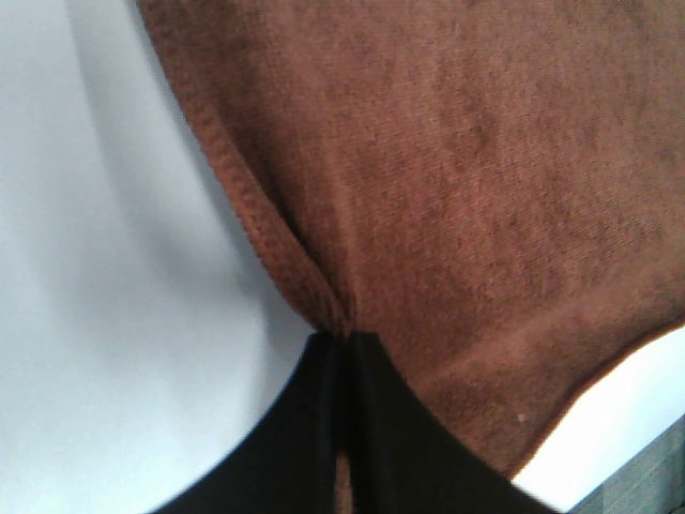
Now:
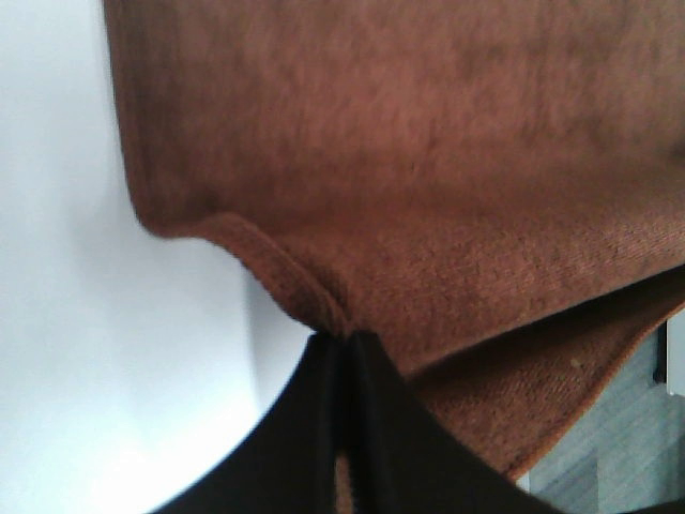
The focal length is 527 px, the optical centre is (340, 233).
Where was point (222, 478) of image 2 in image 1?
on the gripper
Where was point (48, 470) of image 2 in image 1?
out of view
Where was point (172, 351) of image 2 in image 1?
out of view
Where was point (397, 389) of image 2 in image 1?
on the gripper
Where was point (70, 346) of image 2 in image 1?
out of view
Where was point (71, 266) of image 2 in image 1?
out of view
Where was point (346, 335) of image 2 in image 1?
on the gripper
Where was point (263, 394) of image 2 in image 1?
out of view
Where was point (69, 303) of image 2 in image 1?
out of view
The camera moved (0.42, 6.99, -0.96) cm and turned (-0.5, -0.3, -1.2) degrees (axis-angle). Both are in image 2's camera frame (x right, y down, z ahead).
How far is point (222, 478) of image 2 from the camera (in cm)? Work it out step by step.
Match in image 1: it moves with the camera, so can't triangulate
Depth by eye ~ 6.6 cm
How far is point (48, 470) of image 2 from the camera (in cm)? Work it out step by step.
Match in image 1: out of view, so can't triangulate
Depth by eye ~ 13.6 cm
